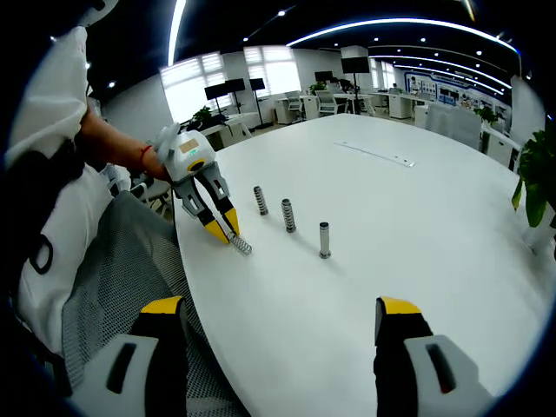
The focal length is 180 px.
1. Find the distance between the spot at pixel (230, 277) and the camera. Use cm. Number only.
25.4
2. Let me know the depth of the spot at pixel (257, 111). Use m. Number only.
4.428
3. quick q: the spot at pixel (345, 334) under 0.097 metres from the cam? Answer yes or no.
no
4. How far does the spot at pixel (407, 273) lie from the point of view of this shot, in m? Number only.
0.197
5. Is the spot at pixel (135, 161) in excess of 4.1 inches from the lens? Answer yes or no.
yes
